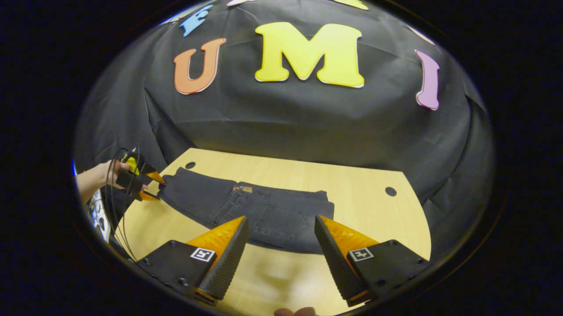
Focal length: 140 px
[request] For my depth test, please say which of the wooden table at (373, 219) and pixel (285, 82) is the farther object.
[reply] pixel (285, 82)
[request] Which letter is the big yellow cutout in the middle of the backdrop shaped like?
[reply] The letter M.
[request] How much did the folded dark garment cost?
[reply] Can't tell from the photo.
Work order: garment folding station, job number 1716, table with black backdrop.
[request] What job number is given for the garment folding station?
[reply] The job number is 1716.
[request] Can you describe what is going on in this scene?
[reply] A dark garment, which looks like folded jeans, lies on a light wooden table in front of a black cloth backdrop decorated with colorful letters. Black and orange gripper jaws reach in from the bottom of the view, while a hand at the left holds another gripper-like device near the garment.
